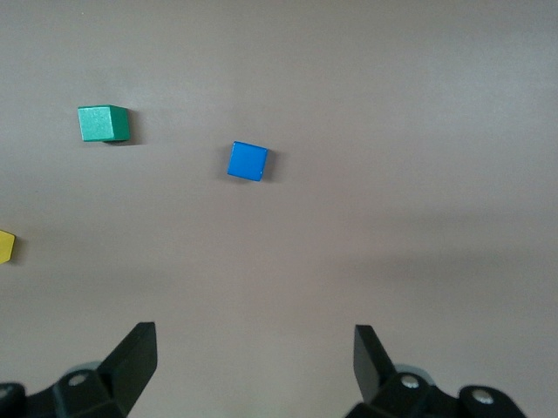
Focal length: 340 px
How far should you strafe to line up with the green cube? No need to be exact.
Roughly 10 in to the left for the green cube.
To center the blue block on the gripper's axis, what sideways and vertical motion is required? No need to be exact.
You'd go 1 in to the left and 4 in up.
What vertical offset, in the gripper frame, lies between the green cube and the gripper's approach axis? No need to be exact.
6 in up.
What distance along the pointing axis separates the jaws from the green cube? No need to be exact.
About 14 in, forward only.
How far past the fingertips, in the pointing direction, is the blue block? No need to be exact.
The blue block is 12 in ahead.
